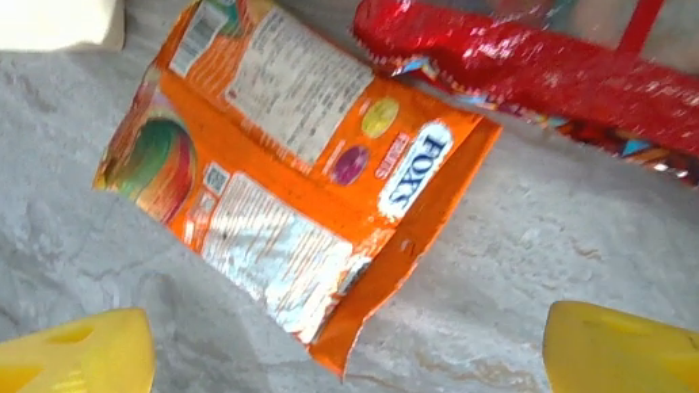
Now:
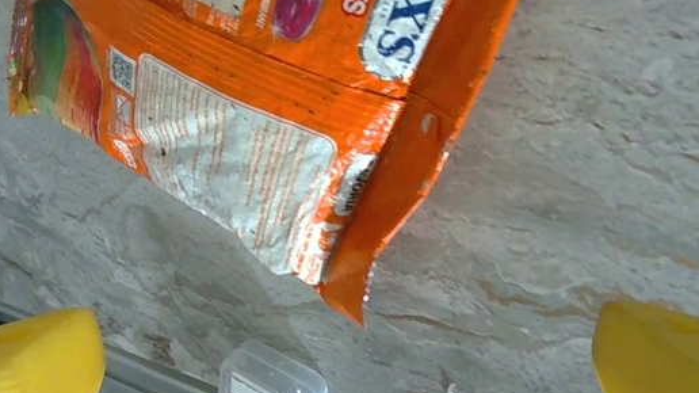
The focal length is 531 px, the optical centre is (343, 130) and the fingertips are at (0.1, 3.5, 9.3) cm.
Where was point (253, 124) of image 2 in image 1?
[304, 228]
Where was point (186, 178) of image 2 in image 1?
[238, 256]
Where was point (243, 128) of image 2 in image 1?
[296, 230]
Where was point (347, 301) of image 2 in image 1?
[333, 355]
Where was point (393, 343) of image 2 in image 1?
out of view
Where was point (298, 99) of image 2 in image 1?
[336, 218]
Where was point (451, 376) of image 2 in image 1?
out of view
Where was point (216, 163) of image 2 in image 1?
[267, 249]
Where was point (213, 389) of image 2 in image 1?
out of view
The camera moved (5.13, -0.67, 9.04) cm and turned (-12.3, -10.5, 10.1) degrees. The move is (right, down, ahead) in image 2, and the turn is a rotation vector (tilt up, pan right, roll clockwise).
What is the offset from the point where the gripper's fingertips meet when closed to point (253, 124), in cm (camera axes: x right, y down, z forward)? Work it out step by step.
In image 1: (304, 228)
Lens distortion: small
Corrected for the turn = (304, 228) rotated by (12.3, 10.5, -10.1) degrees = (409, 110)
Shift in x = 409 - 253 = 156 px
Pixels from centre = 409 - 343 = 66 px
Depth = (focal length × move right - pixels from centre × move ahead) / shift = (531 × 5.13 - 66 × 9.04) / 156 = (2724.03 - 596.64) / 156 = 2127.39 / 156 = 13.6 cm
Right of the camera = (x - centre x) × depth / focal length = (253 - 343) × 13.6 / 531 = -2.3 cm
Down from the camera = (y - centre y) × depth / focal length = (124 - 130) × 13.6 / 531 = -0.2 cm
From the fingertips = (right, down, depth) - fingertips = (-2.3, -0.2, 13.6) - (0.1, 3.5, 9.3) = (-2.4, -3.7, 4.3) cm
If I closed now, would that point be between the fingertips? no
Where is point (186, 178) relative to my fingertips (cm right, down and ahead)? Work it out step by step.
In image 1: (238, 256)
Lens distortion: small
Corrected for the turn = (238, 256) rotated by (12.3, 10.5, -10.1) degrees = (351, 146)
Shift in x = 351 - 186 = 165 px
Pixels from centre = 351 - 343 = 8 px
Depth = (focal length × move right - pixels from centre × move ahead) / shift = (531 × 5.13 - 8 × 9.04) / 165 = (2724.03 - 72.32) / 165 = 2651.71 / 165 = 16.1 cm
Right of the camera = (x - centre x) × depth / focal length = (186 - 343) × 16.1 / 531 = -4.8 cm
Down from the camera = (y - centre y) × depth / focal length = (178 - 130) × 16.1 / 531 = 1.5 cm
From the fingertips = (right, down, depth) - fingertips = (-4.8, 1.5, 16.1) - (0.1, 3.5, 9.3) = (-4.9, -2.0, 6.8) cm
If I closed now, would that point be between the fingertips? no
